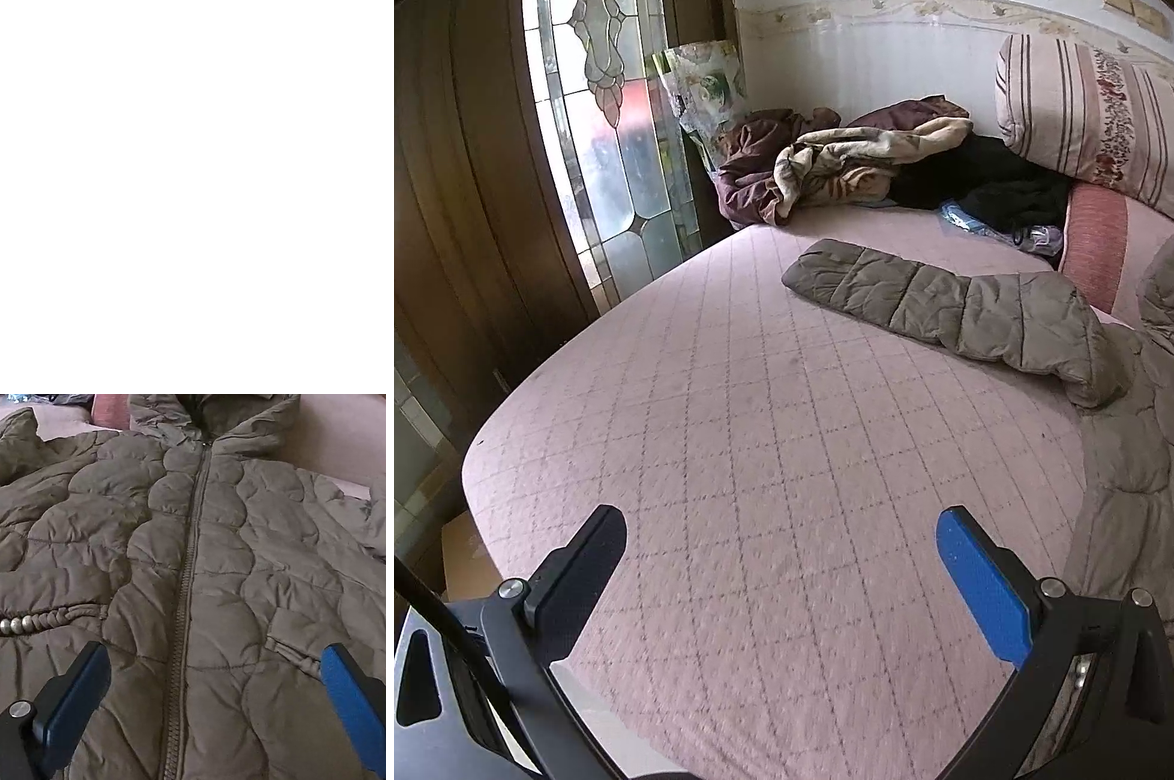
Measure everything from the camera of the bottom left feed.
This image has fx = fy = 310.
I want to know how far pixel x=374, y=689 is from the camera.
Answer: about 77 millimeters
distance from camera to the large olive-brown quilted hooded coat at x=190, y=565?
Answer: about 278 millimeters
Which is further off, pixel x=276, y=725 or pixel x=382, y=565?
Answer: pixel x=382, y=565
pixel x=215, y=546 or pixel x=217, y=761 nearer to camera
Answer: pixel x=217, y=761
